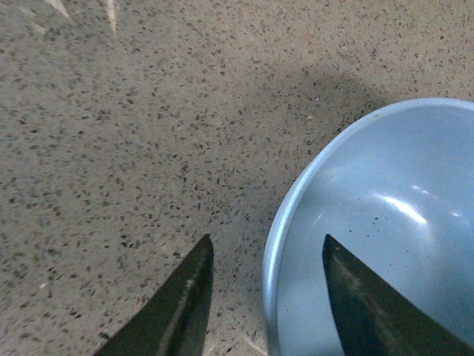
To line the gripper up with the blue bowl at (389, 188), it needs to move 64 mm to the right.
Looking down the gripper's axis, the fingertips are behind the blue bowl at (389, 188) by 43 mm.
